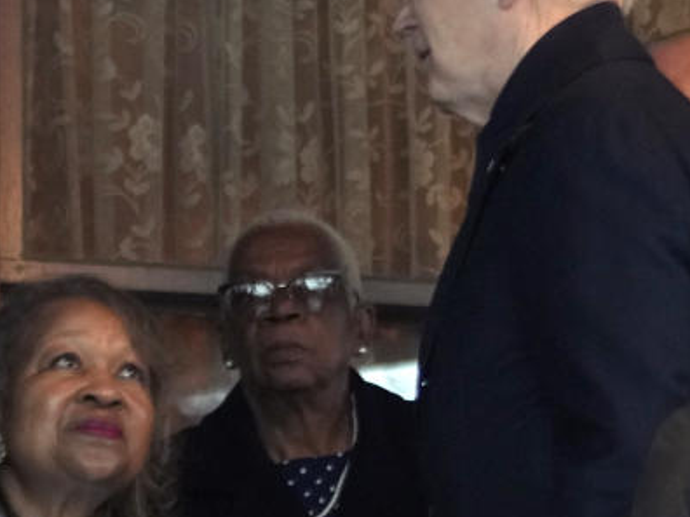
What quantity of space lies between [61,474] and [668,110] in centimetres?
147

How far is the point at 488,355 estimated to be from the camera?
10.8 ft

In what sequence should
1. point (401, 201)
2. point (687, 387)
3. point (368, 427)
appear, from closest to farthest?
point (687, 387) → point (368, 427) → point (401, 201)

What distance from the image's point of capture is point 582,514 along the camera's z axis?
10.1 feet

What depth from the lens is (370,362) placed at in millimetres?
6119

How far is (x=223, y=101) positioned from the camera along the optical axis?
6091 millimetres

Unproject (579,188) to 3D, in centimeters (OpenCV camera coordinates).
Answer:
(27, -8, 326)

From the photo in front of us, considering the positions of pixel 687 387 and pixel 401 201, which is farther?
pixel 401 201

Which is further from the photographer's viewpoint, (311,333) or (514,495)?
(311,333)

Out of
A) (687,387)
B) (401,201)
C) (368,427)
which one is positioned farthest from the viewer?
(401,201)

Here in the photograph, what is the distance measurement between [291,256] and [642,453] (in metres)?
2.44

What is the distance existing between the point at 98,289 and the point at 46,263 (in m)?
1.05

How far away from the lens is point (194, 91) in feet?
19.9

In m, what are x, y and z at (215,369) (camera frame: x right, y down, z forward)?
(-0.27, 0.23, 5.98)

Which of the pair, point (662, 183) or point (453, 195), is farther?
point (453, 195)

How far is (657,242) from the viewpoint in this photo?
3.22m

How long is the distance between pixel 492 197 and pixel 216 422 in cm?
198

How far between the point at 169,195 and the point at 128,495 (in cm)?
147

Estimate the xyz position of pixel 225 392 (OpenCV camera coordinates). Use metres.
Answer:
(-0.25, 0.28, 6.01)

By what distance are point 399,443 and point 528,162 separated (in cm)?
197

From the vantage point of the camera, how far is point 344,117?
6194 millimetres

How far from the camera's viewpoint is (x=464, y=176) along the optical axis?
628 centimetres

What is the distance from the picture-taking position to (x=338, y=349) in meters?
5.38
